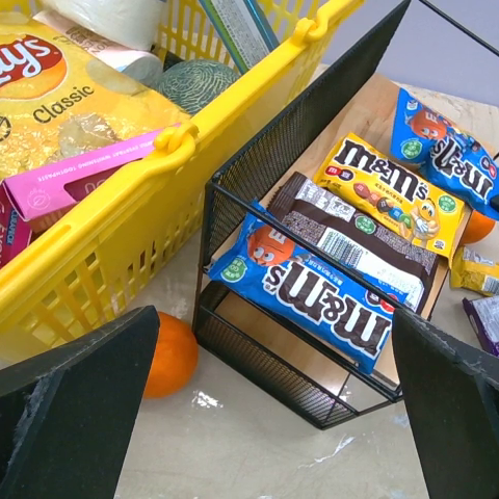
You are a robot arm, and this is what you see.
Sideways adjustment for the orange at [177, 350]? Tell me briefly. Something like 90 millimeters left.
The yellow basket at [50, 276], left or right of the fingertips, and how much? Tell me briefly. Something like 96 millimeters left.
Is the fingertip distance to the small yellow packet at [474, 272] shorter than 210 millimeters? no
After going 13 millimeters forward, am I still short of the yellow basket? yes
How far is the small blue bag at [264, 267] from the end of the gripper fingers? Tell me briefly. I estimate 107 millimeters.
How far does the arm still need to advance before the fingertips are even with the orange at [177, 350]? Tell me briefly. Roughly 84 millimeters ahead of the tips.
